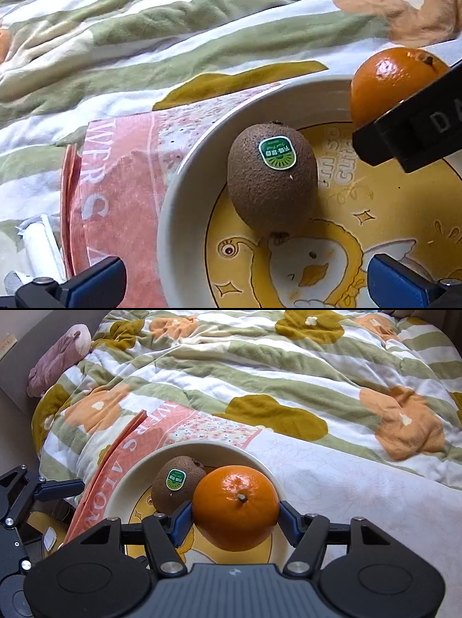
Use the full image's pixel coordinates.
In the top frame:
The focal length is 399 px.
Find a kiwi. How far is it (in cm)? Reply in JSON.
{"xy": [272, 184], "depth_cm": 20.1}
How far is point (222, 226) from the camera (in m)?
0.231
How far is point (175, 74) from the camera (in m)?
0.615
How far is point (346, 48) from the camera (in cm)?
57.1
